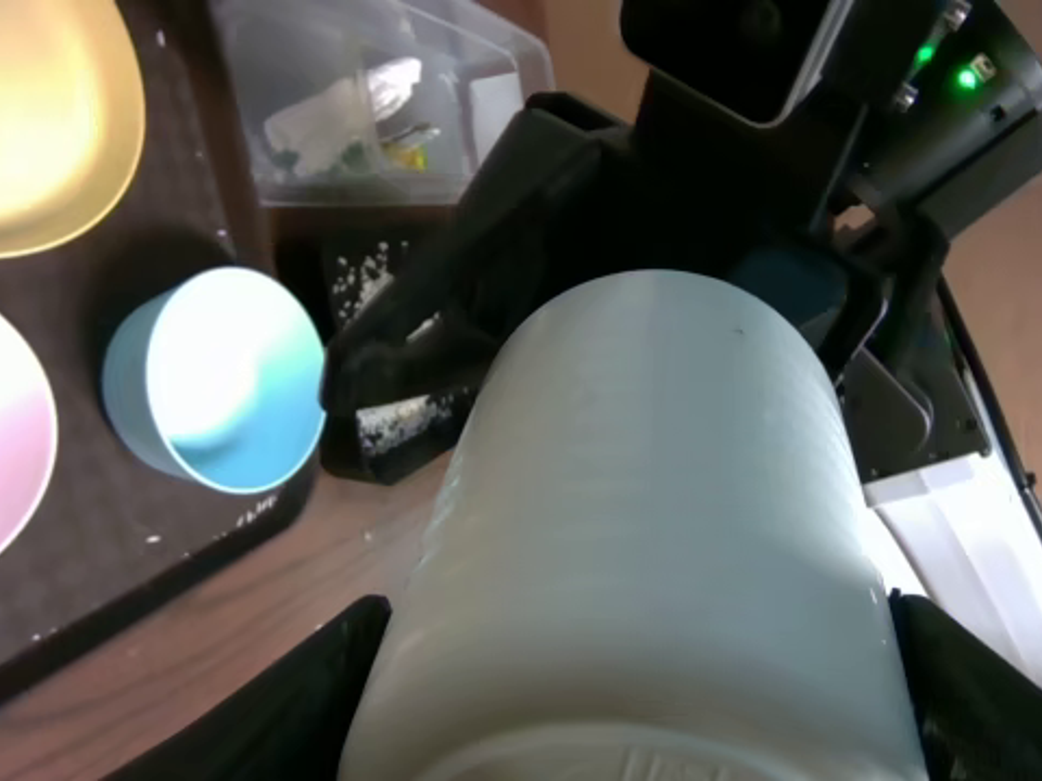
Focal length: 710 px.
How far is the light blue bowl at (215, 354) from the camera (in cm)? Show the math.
Physical size: about 11.7 cm
Edge pixels: (124, 442), (316, 336)
Apparent size = sqrt((316 - 124)^2 + (442 - 336)^2) = 219 px
Depth = focal length * physical size / apparent size = 710 * 11.7 / 219 = 37.9 cm
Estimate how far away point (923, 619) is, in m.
0.084
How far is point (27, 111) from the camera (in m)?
0.318
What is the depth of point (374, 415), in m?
0.537
